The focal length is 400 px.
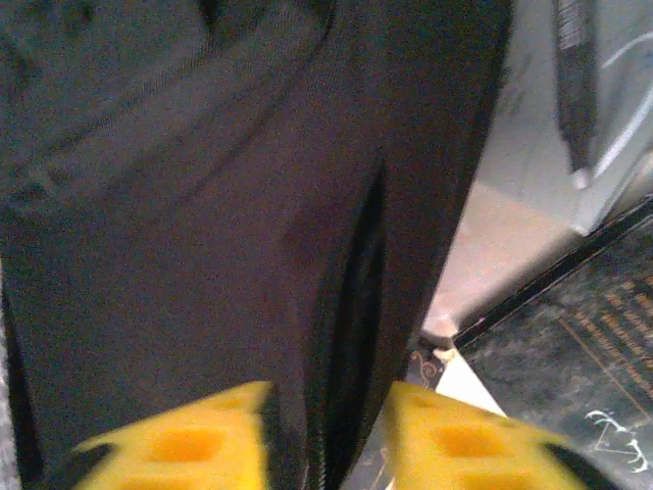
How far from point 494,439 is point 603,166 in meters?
0.124

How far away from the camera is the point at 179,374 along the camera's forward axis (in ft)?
0.799

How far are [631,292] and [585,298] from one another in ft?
0.054

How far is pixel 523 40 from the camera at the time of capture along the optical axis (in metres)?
0.155

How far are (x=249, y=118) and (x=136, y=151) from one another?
7.8 cm

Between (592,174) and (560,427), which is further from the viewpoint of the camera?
(560,427)

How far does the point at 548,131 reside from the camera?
0.154 meters

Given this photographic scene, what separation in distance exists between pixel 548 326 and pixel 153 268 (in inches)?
8.69

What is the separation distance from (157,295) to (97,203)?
0.241ft

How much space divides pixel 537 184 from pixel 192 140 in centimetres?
17.6

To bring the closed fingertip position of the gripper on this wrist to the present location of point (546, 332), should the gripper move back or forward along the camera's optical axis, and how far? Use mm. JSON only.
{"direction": "forward", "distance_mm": 89}

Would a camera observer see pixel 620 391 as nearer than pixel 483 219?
Yes

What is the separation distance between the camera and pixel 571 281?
174 mm

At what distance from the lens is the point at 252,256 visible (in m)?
0.218

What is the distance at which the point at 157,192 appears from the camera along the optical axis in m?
0.241

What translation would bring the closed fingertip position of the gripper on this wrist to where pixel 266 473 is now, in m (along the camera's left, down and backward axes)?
(0.012, 0.009, 0.015)

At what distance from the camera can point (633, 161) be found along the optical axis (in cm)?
14.0

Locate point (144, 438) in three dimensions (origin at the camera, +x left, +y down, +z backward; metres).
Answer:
(0.030, 0.031, -0.066)

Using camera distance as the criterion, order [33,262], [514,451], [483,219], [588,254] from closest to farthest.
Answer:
[514,451] → [588,254] → [483,219] → [33,262]

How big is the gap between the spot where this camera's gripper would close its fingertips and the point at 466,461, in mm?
40

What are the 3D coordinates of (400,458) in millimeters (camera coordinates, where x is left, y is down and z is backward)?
(-13, 38, -72)

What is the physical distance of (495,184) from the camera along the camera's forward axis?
17.0 centimetres

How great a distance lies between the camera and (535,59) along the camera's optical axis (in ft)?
0.504

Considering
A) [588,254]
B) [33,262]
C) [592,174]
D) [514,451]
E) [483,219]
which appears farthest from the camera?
[33,262]

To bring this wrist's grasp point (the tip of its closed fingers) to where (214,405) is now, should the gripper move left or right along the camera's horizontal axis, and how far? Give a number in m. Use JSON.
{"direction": "left", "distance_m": 0.022}

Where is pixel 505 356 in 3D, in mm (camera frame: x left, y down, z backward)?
(-87, 52, -195)

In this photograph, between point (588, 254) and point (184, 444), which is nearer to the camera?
point (184, 444)
